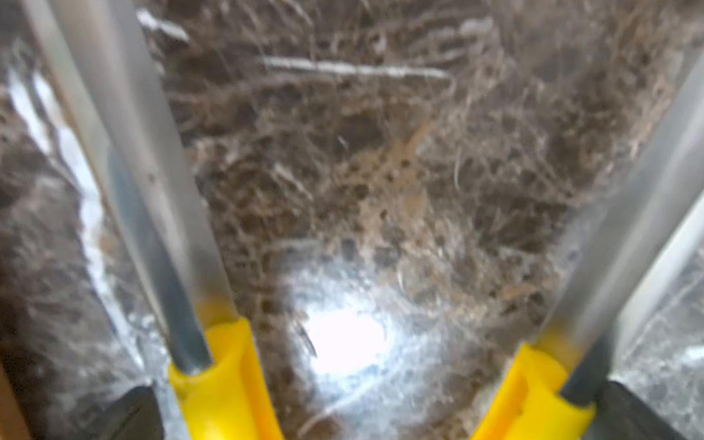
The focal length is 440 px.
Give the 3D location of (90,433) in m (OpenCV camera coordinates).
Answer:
(-0.045, 0.034, 0.085)

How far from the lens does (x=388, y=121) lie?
0.10 meters

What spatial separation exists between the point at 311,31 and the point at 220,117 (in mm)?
27

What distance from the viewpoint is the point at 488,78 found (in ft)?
0.30

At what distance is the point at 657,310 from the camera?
0.361ft

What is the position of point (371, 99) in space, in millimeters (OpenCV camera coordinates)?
(5, -25, 95)

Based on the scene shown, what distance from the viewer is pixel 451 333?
114 millimetres

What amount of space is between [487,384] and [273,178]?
0.245 ft

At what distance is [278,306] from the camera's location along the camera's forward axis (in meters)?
0.11

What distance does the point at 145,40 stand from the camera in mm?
91

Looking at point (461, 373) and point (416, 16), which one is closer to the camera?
point (416, 16)

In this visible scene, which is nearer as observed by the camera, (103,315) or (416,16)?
(416,16)

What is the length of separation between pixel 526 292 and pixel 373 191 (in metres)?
0.04

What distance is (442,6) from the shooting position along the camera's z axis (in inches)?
3.44

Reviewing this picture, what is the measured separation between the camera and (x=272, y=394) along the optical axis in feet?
0.40

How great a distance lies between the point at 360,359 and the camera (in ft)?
0.39

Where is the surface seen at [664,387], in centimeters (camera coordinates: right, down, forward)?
(8.3, 4.1, 11.8)

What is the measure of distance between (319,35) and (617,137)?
71 mm

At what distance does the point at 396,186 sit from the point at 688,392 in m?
0.10

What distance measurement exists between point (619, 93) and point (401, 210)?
0.180 ft

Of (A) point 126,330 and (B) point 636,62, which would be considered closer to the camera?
(B) point 636,62
